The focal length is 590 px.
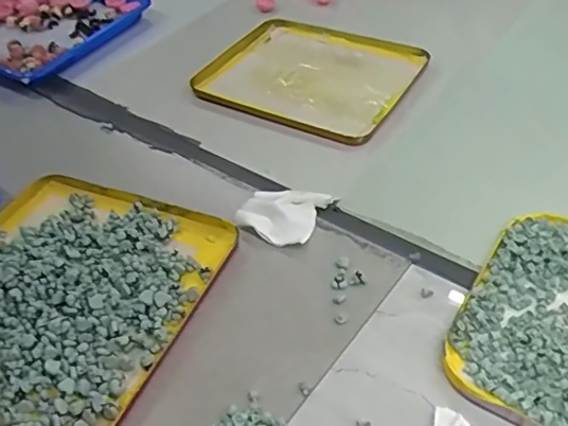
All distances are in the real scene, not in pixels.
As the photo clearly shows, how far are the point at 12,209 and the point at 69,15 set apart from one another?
49.4 centimetres

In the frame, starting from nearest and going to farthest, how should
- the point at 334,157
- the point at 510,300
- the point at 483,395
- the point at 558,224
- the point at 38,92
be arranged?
the point at 483,395 < the point at 510,300 < the point at 558,224 < the point at 334,157 < the point at 38,92

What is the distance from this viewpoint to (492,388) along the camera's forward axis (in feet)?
1.390

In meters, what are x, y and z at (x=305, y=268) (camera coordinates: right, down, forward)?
(0.019, 0.050, 0.532)

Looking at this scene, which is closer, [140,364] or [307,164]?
[140,364]

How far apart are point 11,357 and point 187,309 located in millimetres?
142

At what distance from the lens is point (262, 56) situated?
819 mm

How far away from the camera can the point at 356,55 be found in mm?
802

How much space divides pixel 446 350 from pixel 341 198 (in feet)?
0.660

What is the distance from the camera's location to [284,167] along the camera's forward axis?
684 millimetres

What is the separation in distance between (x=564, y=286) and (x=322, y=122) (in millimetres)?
335

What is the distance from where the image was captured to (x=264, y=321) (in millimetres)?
492

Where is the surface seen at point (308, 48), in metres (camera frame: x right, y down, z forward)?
(0.035, -0.230, 0.829)

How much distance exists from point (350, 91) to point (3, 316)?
46.7 centimetres

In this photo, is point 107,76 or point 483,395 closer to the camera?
point 483,395

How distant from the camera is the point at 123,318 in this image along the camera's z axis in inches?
19.49

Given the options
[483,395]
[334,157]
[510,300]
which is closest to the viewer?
[483,395]

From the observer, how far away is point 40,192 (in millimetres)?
643

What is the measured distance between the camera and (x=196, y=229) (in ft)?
1.897

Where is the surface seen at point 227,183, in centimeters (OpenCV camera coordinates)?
(-6.2, -3.2, 64.8)

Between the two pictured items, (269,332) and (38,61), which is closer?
(269,332)

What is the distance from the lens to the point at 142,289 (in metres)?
0.509

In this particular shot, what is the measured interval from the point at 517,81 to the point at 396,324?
1.448 ft
